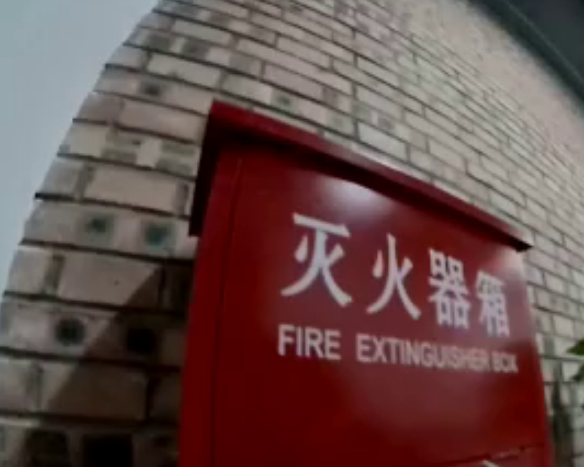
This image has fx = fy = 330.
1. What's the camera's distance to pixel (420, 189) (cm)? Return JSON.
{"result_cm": 28.4}
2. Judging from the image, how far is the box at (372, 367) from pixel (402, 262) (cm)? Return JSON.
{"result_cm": 9.1}
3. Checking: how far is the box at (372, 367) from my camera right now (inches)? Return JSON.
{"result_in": 7.7}
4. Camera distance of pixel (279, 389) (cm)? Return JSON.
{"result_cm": 17.3}
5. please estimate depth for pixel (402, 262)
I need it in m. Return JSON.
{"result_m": 0.249}
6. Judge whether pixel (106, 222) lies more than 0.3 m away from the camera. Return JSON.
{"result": true}
